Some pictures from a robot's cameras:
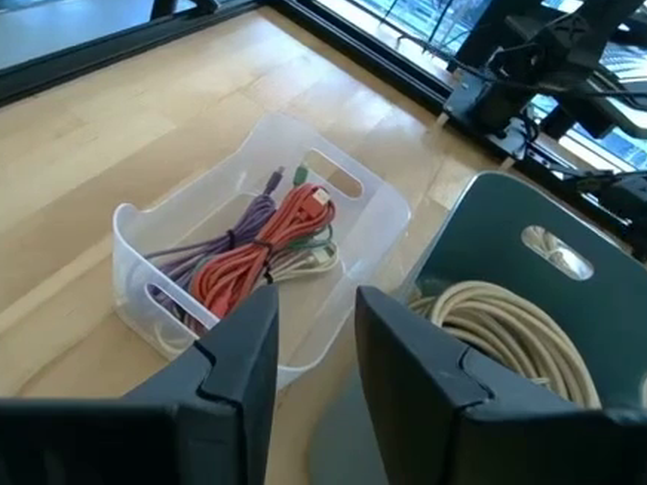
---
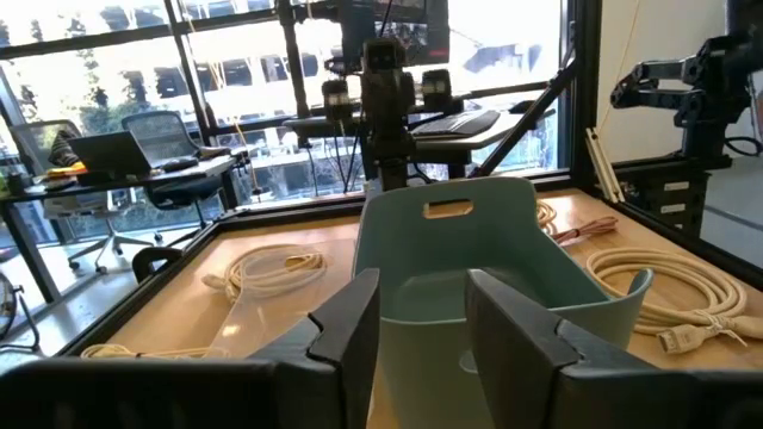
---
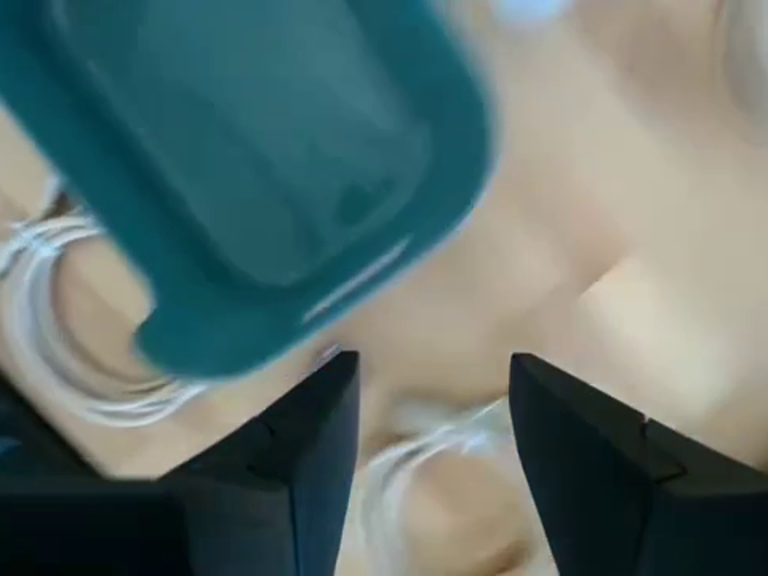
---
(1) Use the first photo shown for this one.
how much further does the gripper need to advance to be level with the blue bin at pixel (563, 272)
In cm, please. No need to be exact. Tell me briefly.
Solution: The blue bin at pixel (563, 272): 25 centimeters.
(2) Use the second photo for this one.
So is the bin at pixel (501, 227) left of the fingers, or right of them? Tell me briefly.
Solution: For the bin at pixel (501, 227), it's right.
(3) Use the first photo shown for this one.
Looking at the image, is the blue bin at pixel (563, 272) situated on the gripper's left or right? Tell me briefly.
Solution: Right, judging by the image.
